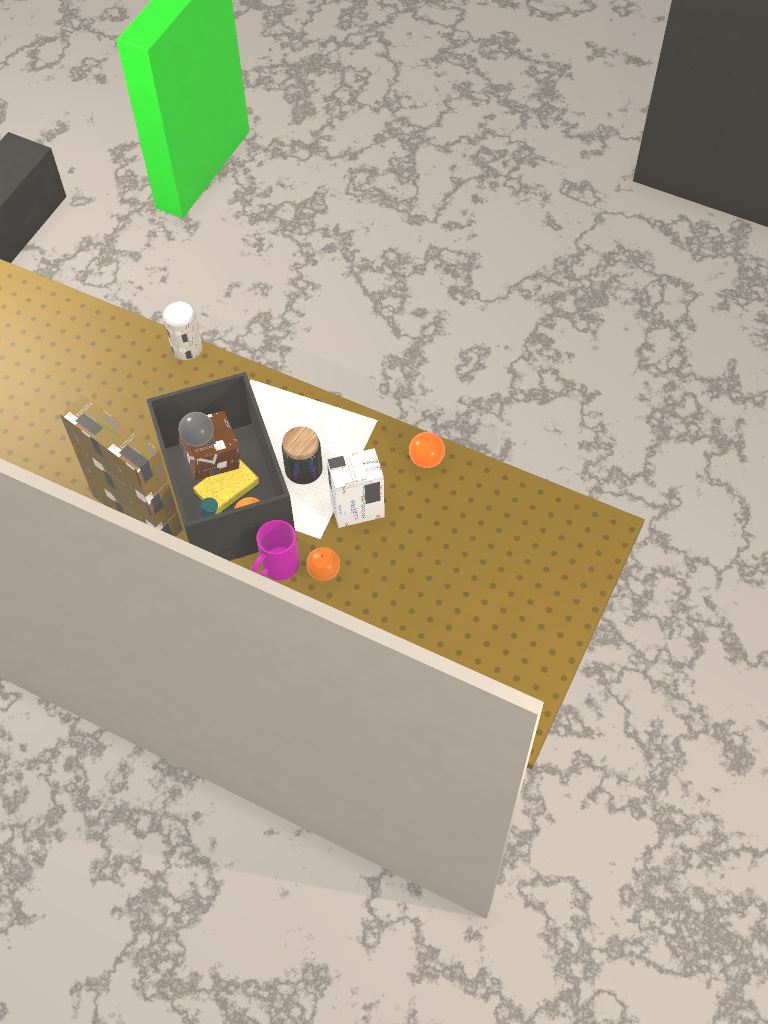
How far does the can seen at <182, 330> lie from the point of view of this shot in m?
Answer: 2.63 m.
what is distance of the point at <712, 626> to the camera
In m, please.
Answer: 3.06 m.
What's the camera's distance to the point at <167, 196> in m?
Answer: 3.68 m.
distance camera the sponge seen at <227, 487>
In m, please.
Answer: 2.52 m.
Please tell me the depth of the cylinder seen at <208, 507> as seen from the camera. In m, please.
Answer: 2.46 m.
How far is the can seen at <182, 330> located from the cylinder seen at <208, 507> in m?
Answer: 0.41 m.
What's the spatial distance between the sponge seen at <227, 487> and the point at <155, 480> in m?
Answer: 0.23 m.
